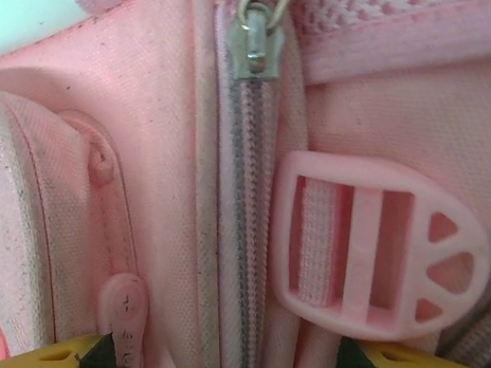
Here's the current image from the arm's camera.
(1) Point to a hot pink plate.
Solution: Hot pink plate not visible.
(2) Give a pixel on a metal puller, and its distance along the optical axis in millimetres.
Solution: (258, 17), 73 mm
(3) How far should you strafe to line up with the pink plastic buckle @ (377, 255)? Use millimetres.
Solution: right: 27
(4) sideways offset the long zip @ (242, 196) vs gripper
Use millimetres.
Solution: right: 2
